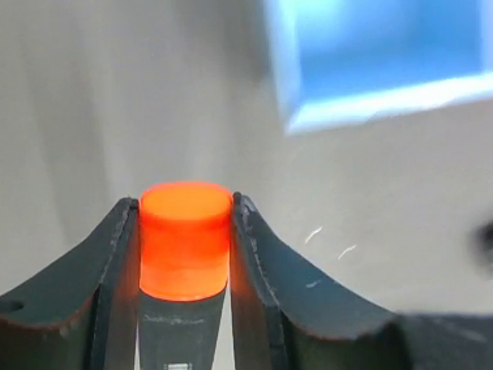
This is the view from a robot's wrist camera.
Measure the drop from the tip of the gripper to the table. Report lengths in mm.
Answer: about 100 mm
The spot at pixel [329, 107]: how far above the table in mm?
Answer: about 74 mm
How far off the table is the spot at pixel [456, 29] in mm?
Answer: about 32 mm
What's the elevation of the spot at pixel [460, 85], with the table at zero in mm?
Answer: about 74 mm
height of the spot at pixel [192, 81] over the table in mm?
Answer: about 0 mm
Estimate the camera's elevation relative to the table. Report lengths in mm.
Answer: about 239 mm
